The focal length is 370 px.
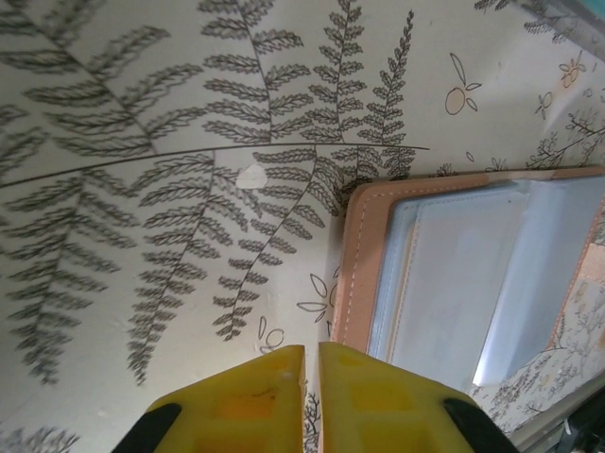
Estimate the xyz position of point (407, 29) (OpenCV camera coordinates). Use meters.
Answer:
(0.026, -0.050, 0.092)

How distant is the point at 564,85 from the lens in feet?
0.452

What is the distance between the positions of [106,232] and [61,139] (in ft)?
0.061

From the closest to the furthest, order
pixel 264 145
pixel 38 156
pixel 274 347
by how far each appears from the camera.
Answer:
pixel 38 156 < pixel 264 145 < pixel 274 347

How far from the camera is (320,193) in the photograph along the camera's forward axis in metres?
0.095

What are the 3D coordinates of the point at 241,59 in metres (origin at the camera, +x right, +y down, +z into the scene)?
(-0.013, -0.034, 0.074)

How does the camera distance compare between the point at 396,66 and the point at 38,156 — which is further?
the point at 396,66

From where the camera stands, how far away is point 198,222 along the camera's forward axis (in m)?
0.081

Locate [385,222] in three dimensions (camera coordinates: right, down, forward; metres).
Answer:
(0.022, -0.001, 0.100)

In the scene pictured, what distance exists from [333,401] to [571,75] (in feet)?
0.491

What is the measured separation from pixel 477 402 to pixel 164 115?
21.1cm

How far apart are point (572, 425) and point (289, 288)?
0.362 meters

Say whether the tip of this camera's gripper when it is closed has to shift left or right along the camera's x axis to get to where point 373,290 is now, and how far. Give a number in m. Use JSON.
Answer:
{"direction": "right", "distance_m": 0.018}

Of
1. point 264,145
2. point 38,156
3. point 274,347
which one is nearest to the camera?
point 38,156

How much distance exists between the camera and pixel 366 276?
104 millimetres

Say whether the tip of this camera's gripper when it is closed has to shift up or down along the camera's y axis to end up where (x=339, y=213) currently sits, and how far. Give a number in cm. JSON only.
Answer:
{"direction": "up", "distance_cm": 3.8}

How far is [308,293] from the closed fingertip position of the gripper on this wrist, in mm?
19

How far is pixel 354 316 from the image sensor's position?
108 millimetres

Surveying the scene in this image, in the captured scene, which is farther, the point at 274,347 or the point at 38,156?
the point at 274,347

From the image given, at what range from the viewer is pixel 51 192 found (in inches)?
2.54

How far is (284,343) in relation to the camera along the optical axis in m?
0.107

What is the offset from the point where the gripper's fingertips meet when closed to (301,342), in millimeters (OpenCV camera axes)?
(-3, 0, 16)

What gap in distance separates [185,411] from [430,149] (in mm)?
94

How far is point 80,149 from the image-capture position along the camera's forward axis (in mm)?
65

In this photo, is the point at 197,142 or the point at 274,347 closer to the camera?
the point at 197,142

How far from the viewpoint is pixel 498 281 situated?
0.140m
